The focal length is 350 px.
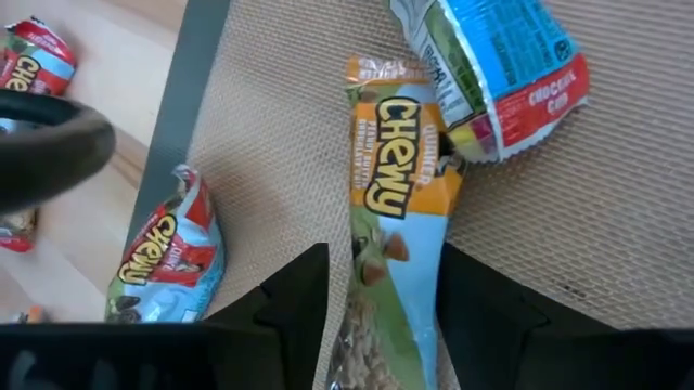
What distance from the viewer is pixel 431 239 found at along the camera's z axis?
0.297 feet

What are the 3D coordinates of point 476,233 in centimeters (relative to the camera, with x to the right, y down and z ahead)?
(3.7, 1.0, 10.3)

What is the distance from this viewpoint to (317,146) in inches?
4.89

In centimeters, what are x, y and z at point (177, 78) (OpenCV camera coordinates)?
(-7.5, -5.3, 15.2)

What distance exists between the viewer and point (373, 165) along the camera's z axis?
96mm

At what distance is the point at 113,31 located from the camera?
0.170 metres

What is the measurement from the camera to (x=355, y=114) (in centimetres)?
10.1

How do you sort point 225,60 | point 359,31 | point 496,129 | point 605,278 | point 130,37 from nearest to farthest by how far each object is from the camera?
1. point 496,129
2. point 605,278
3. point 359,31
4. point 225,60
5. point 130,37

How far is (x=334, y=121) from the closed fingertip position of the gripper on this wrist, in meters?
0.050

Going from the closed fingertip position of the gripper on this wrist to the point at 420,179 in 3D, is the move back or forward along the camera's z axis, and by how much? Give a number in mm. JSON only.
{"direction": "back", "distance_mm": 19}

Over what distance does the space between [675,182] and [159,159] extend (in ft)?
0.599

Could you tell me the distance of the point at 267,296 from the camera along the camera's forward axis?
7.0 centimetres

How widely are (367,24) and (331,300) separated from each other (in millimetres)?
94

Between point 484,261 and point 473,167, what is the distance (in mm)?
28

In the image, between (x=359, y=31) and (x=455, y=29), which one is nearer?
(x=455, y=29)

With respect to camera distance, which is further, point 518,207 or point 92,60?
point 92,60

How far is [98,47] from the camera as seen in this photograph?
17.6 centimetres

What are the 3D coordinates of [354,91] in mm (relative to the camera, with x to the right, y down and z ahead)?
(1, -32, 104)

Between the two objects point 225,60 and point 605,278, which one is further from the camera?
point 225,60

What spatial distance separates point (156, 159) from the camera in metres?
0.161

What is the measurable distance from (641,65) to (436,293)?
7.6 centimetres

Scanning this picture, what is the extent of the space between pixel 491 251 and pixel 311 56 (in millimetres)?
88

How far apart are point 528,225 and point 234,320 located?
3.15 inches

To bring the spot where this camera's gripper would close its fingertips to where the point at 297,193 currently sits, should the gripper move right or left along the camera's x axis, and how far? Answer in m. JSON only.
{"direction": "left", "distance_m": 0.029}

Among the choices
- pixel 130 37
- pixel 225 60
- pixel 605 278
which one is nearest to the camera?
pixel 605 278

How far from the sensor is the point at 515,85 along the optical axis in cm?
7.0

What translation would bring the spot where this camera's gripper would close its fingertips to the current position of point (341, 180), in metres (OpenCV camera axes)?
(-0.013, -0.025, 0.011)
